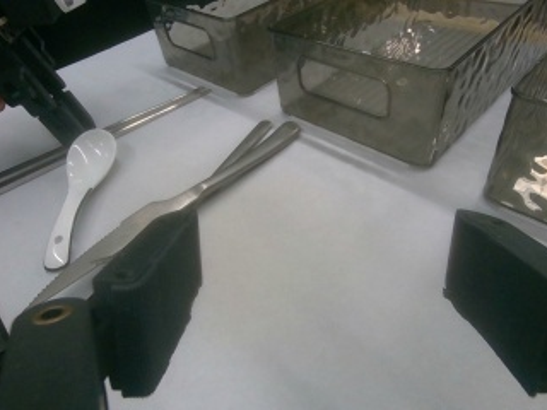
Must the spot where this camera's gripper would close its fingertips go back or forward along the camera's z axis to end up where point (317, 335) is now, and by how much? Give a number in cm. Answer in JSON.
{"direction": "forward", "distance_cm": 8.0}

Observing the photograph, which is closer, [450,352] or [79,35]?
[450,352]

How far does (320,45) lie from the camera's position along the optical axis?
0.262 meters

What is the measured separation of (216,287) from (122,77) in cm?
33.6

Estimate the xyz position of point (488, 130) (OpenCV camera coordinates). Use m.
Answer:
(0.171, -0.059, 0.287)

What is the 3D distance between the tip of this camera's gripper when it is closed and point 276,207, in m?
0.151

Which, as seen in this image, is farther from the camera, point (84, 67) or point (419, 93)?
point (84, 67)

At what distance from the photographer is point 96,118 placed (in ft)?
1.268

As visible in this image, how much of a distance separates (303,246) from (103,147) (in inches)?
7.82

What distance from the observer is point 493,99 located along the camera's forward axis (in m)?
0.305

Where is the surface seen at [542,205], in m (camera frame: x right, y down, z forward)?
(0.157, 0.001, 0.209)

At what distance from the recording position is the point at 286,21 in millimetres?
308

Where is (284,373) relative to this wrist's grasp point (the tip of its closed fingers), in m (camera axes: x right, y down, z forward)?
(-0.008, 0.076, 0.069)

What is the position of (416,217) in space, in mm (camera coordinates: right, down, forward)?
(93, 8, 237)

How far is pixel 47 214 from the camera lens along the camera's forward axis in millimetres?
292

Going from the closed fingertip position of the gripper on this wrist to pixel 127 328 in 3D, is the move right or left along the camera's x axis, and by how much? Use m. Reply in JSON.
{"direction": "left", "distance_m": 0.041}

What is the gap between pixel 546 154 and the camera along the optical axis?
0.624 feet

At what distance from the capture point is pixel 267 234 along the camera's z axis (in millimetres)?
245

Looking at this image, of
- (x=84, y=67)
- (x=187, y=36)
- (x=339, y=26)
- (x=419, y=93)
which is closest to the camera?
(x=419, y=93)

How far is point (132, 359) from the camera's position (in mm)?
71

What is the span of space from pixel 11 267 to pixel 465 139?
0.342m

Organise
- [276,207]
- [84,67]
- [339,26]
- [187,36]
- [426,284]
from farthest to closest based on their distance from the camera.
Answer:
[84,67], [187,36], [339,26], [276,207], [426,284]

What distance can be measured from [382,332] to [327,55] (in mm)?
189

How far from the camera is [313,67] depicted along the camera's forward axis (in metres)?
0.281

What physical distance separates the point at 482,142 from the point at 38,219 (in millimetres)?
345

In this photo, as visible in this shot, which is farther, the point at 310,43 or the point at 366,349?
the point at 310,43

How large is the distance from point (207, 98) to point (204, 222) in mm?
177
